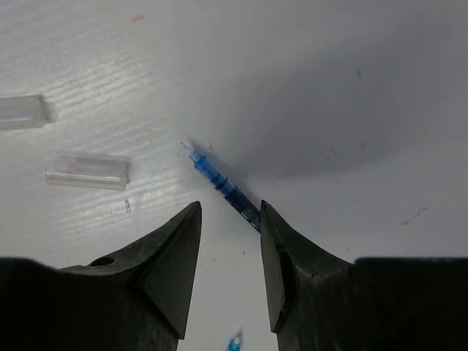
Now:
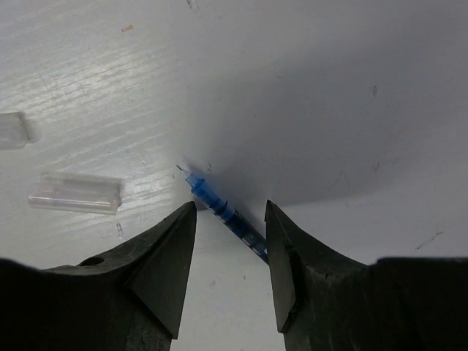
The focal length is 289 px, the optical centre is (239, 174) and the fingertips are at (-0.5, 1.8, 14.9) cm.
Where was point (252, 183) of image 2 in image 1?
[250, 160]
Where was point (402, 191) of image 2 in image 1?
[388, 168]
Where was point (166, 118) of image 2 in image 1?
[172, 100]
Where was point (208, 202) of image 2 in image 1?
[209, 177]
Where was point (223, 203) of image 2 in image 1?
[223, 179]
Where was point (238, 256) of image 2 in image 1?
[237, 231]
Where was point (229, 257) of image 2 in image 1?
[229, 232]
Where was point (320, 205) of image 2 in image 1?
[312, 180]
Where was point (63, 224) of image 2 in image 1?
[75, 200]
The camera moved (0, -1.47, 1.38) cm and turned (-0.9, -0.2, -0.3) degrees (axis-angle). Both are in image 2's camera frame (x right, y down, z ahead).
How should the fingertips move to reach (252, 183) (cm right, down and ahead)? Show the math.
In image 1: (250, 160)
Lens distortion: small
With the camera's turn undone = (250, 160) rotated by (0.9, 0.2, 0.3) degrees = (251, 156)
Shift in y = 156 - 183 = -27 px
Pixels from centre = 156 - 174 = -18 px
Depth = (focal length × move down - pixels from centre × move ahead) / shift = (289 × (-1.47) - (-18) × 1.38) / (-27) = (-424.83 - (-24.84)) / (-27) = -399.99 / (-27) = 14.8 cm
Right of the camera = (x - centre x) × depth / focal length = (252 - 239) × 14.8 / 289 = 0.7 cm
Down from the camera = (y - centre y) × depth / focal length = (183 - 174) × 14.8 / 289 = 0.5 cm
From the fingertips = (right, down, depth) - fingertips = (0.7, 0.5, 14.8) - (-0.5, 1.8, 14.9) = (1.2, -1.3, -0.1) cm
Between the fingers? maybe
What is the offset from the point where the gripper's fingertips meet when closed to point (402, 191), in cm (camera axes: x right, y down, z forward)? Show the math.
In image 1: (388, 168)
Lens distortion: small
With the camera's turn undone = (388, 168) rotated by (0.9, 0.2, 0.3) degrees = (389, 164)
Shift in y = 164 - 191 = -27 px
Pixels from centre = 164 - 174 = -10 px
Depth = (focal length × move down - pixels from centre × move ahead) / shift = (289 × (-1.47) - (-10) × 1.38) / (-27) = (-424.83 - (-13.8)) / (-27) = -411.03 / (-27) = 15.2 cm
Right of the camera ≈ 8.7 cm
Down from the camera ≈ 1.0 cm
From the fingertips = (right, down, depth) - fingertips = (8.7, 1.0, 15.2) - (-0.5, 1.8, 14.9) = (9.2, -0.8, 0.3) cm
Between the fingers? no
